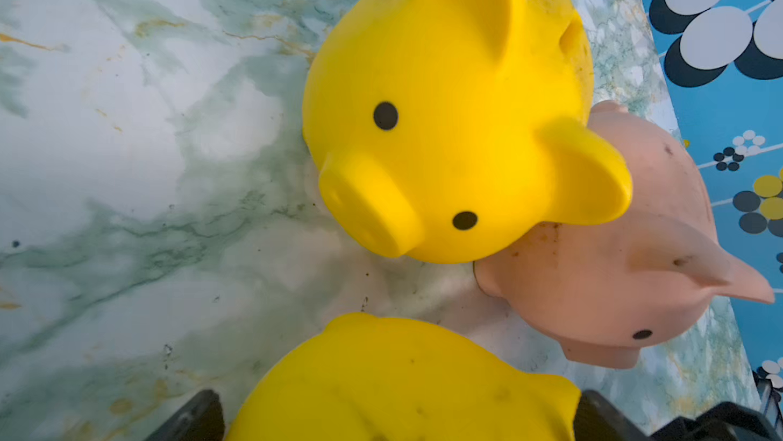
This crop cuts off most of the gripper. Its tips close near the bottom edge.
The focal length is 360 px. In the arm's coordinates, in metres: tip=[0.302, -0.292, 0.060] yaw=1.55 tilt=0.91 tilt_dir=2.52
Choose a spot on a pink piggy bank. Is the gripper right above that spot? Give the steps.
Pink piggy bank: pixel (611, 286)
Going straight down, the gripper lands at: (390, 411)
Offset right in the picture: about 0.106 m
Offset up in the picture: about 0.031 m
Picture right, in the arm's axes = (cos(yaw), sin(yaw)) = (cos(1.55), sin(1.55)) = (0.021, 1.000)
Picture up, in the arm's axes = (-sin(yaw), cos(yaw)) = (-1.000, 0.021)
Move = offset right * picture right + offset up * picture up = 0.106 * (0.021, 1.000) + 0.031 * (-1.000, 0.021) = (-0.029, 0.107) m
Goal = tip + move = (0.302, -0.292) + (-0.029, 0.107) = (0.273, -0.185) m
Distance to move = sqrt((-0.029)^2 + 0.107^2) = 0.111 m
Lined up (within 0.02 m)? 0.111 >= 0.02, so no
